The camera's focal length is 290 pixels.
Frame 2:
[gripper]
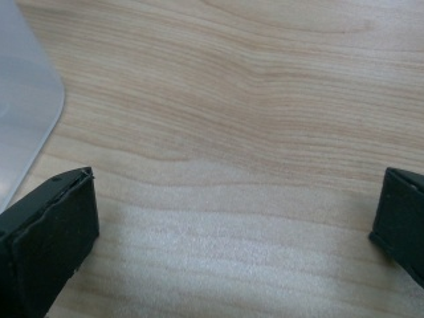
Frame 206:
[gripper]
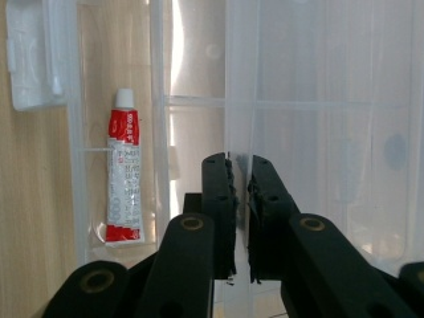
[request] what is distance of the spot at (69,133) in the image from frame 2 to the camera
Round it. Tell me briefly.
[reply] Close to 11 cm.
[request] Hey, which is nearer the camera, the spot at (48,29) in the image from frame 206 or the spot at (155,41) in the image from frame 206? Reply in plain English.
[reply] The spot at (48,29) in the image from frame 206, it seems.
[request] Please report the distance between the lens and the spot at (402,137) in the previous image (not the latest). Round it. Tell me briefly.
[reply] Somewhere near 11 cm.
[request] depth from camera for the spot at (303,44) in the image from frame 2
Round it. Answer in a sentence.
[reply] The spot at (303,44) in the image from frame 2 sits about 14 cm away.
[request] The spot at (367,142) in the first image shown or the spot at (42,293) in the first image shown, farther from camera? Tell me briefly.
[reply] the spot at (367,142) in the first image shown
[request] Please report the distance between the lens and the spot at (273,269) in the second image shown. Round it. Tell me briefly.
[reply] Roughly 8 cm.
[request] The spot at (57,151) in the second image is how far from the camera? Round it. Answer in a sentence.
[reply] It's 24 cm away.
